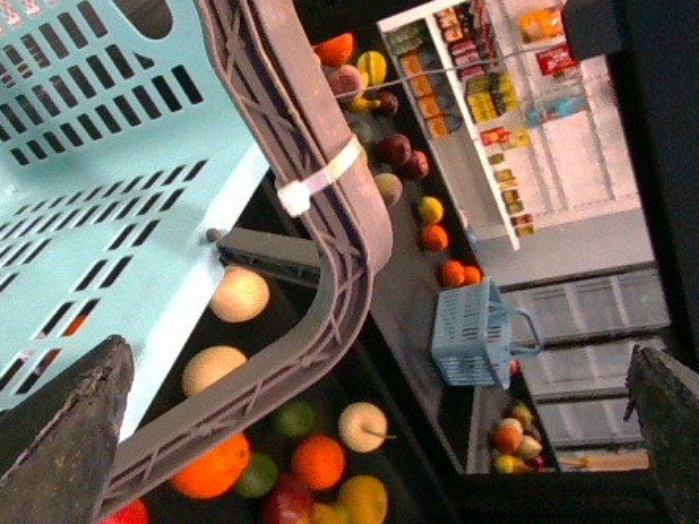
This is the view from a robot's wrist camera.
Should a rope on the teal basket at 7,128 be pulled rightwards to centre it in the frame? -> Yes.
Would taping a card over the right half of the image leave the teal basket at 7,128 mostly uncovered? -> Yes.
